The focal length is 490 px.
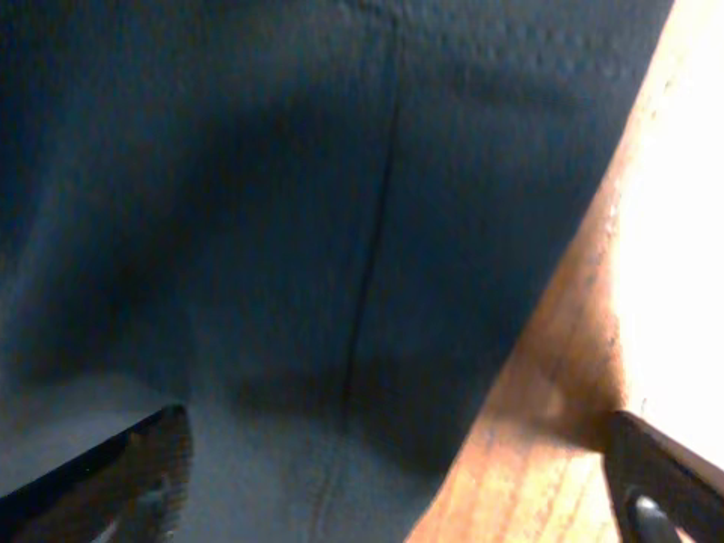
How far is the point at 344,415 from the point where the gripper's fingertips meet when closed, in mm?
14

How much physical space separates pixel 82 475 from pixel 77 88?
0.200 ft

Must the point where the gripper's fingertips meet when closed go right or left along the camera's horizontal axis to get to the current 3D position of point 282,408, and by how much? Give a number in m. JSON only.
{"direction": "left", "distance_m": 0.023}

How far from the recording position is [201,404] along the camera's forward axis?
10.9 cm

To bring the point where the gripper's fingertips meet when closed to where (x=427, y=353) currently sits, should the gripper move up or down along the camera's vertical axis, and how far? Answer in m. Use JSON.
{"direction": "up", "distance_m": 0.019}

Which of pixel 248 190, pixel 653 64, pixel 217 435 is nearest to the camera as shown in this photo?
pixel 653 64

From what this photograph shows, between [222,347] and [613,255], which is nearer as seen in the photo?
[613,255]

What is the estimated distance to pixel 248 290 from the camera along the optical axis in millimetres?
94

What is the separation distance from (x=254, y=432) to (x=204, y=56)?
0.076 m

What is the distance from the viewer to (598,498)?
9.9cm

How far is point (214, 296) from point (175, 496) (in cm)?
3.7

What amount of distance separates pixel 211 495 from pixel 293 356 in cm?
5.0

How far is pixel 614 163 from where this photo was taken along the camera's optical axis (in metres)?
0.071

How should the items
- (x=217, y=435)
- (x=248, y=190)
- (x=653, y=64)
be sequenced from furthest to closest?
(x=217, y=435)
(x=248, y=190)
(x=653, y=64)

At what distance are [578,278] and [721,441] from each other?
0.147 ft

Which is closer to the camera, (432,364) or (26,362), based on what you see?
(432,364)

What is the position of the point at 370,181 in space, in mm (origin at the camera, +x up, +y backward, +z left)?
(15, -80, -1)

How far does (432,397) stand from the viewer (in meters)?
0.096

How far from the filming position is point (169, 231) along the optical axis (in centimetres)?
9.2

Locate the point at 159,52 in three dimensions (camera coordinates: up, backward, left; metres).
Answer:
(0.035, -0.079, 0.032)

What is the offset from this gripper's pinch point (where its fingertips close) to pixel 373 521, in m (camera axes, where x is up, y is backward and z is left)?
(-0.025, -0.021, 0.004)

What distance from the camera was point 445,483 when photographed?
0.105 meters

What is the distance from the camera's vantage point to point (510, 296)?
0.274 ft

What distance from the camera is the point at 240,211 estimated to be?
3.45 inches

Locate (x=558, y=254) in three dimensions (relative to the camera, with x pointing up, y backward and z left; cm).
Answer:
(0.3, -7.9, -3.3)

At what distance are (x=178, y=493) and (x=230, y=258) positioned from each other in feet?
0.148

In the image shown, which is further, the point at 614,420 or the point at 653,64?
the point at 614,420
